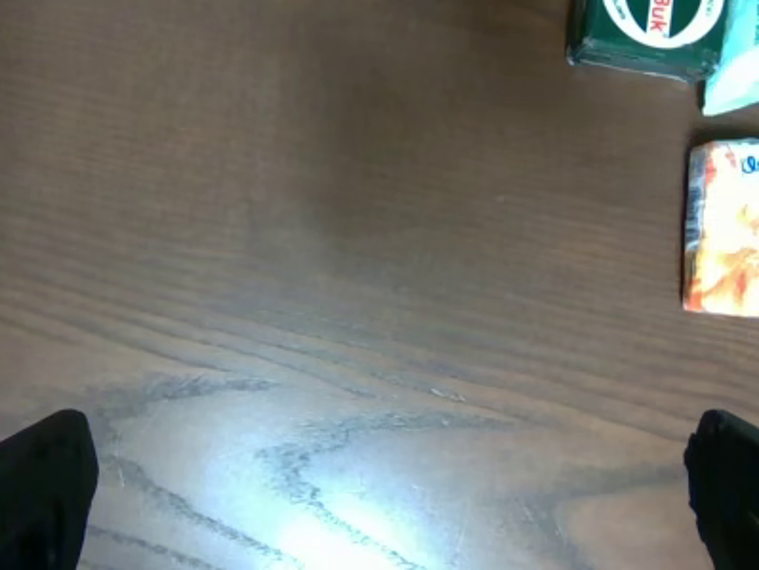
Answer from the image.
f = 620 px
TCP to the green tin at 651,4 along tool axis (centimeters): 20.9
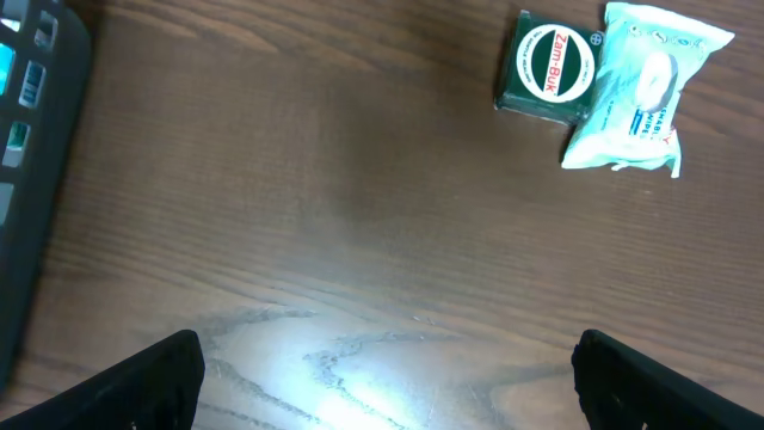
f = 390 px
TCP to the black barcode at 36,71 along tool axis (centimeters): 17.2
